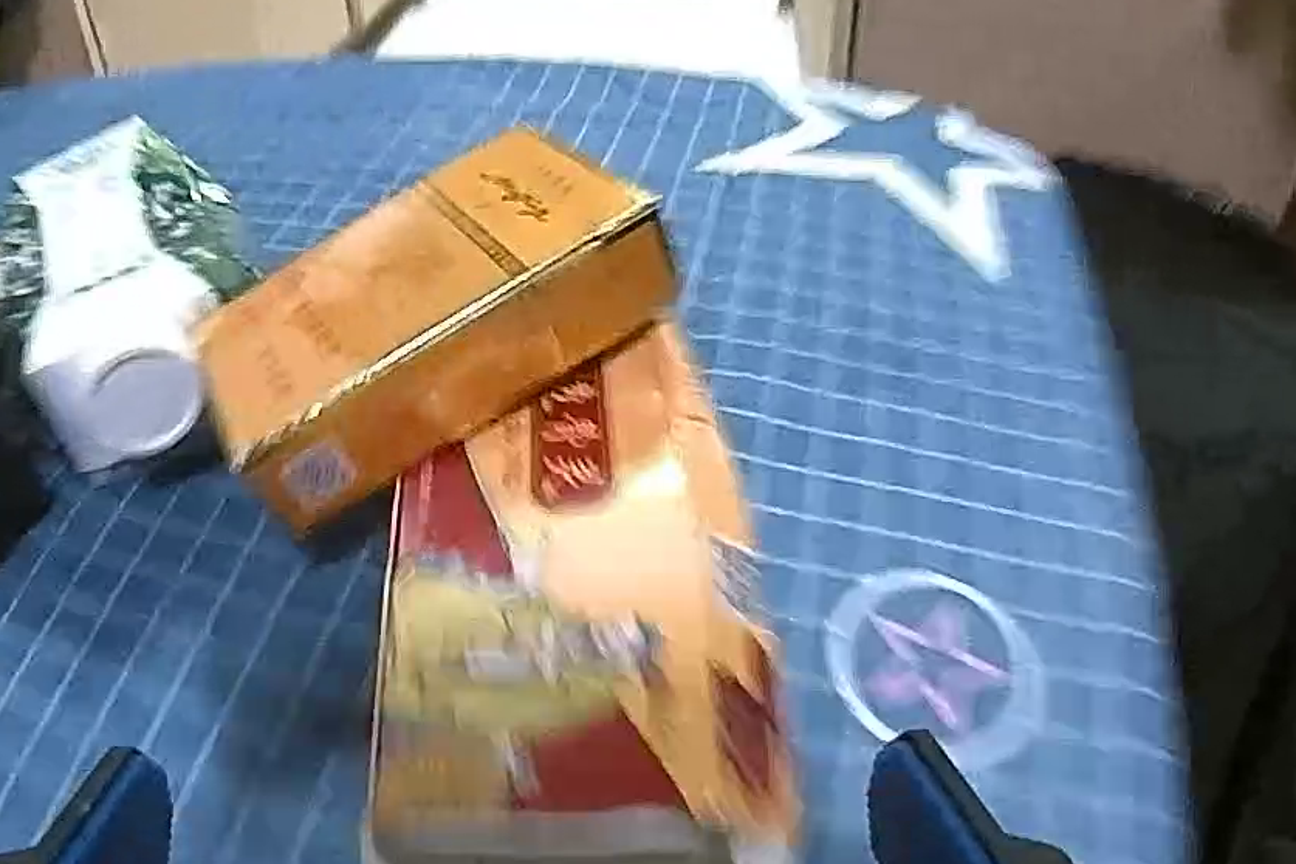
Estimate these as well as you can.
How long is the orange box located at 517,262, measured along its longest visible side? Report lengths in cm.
8.6 cm
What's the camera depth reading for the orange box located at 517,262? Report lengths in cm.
16.1 cm
